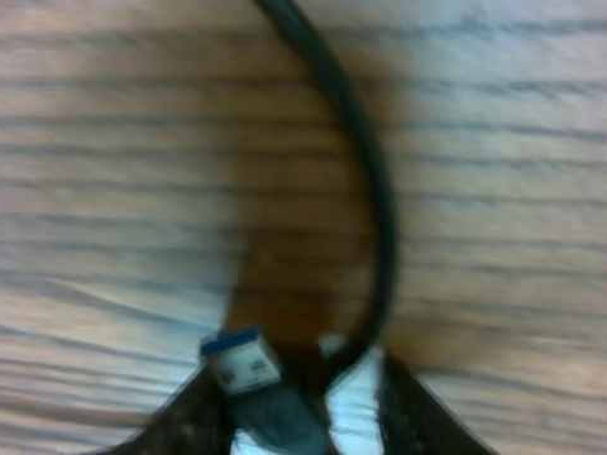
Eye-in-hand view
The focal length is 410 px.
The point at (429, 314) is how far from the camera?
=> 9.3 centimetres
The point at (208, 104) is how far from the camera?
=> 8.2 centimetres
The point at (173, 250) is how far from the camera?
=> 9.2 centimetres
The point at (574, 226) is how far from the camera?
=> 8.5 centimetres
The point at (363, 116) is how far from the camera?
=> 8.0 centimetres
